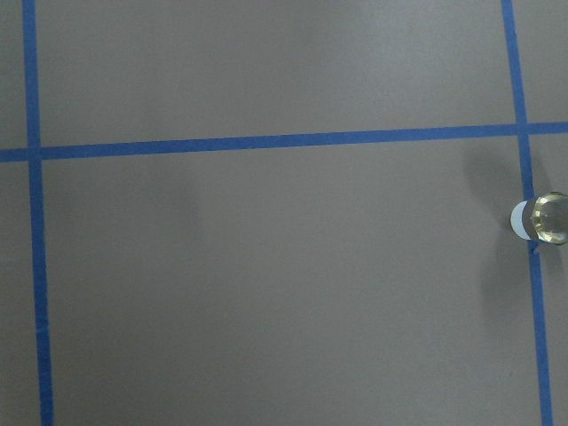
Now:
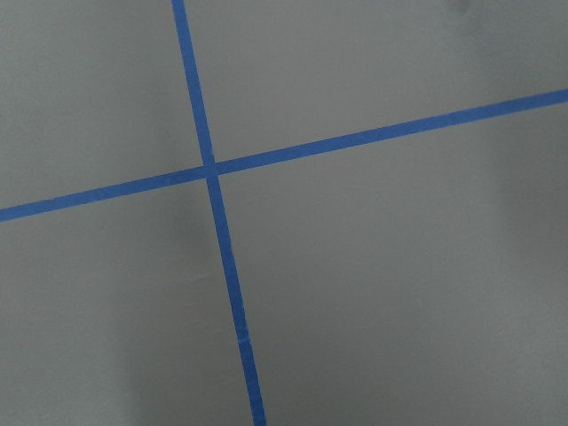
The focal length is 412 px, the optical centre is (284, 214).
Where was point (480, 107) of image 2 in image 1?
[309, 135]
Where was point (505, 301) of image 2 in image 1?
[305, 321]
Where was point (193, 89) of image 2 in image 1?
[29, 69]
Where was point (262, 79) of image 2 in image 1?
[102, 71]
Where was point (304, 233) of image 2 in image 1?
[121, 231]
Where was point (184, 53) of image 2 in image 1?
[26, 32]
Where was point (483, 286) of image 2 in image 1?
[286, 304]
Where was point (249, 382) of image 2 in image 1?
[42, 373]
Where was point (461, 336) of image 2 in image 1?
[258, 350]
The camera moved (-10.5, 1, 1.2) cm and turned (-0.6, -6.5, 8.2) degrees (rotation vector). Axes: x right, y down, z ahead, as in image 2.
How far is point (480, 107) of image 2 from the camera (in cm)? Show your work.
Same point in image 1: (309, 135)
Lens distortion: small
With the camera's turn undone = (309, 135) rotated by (0.6, 6.5, -8.2) degrees = (344, 123)
Parallax in x = 344 - 480 = -136 px
Pixels from centre = 344 - 284 = 60 px
Depth = (focal length * move right - pixels from centre * move ahead) / parallax = (412 * (-10.5) - 60 * 1.2) / (-136) = (-4326 - 72) / (-136) = -4398 / (-136) = 32.3 cm
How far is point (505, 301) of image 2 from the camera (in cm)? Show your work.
Same point in image 1: (305, 321)
Lens distortion: small
With the camera's turn undone = (305, 321) rotated by (0.6, 6.5, -8.2) degrees = (367, 310)
Parallax in x = 367 - 505 = -138 px
Pixels from centre = 367 - 284 = 83 px
Depth = (focal length * move right - pixels from centre * move ahead) / parallax = (412 * (-10.5) - 83 * 1.2) / (-138) = (-4326 - 99.6) / (-138) = -4425.6 / (-138) = 32.1 cm
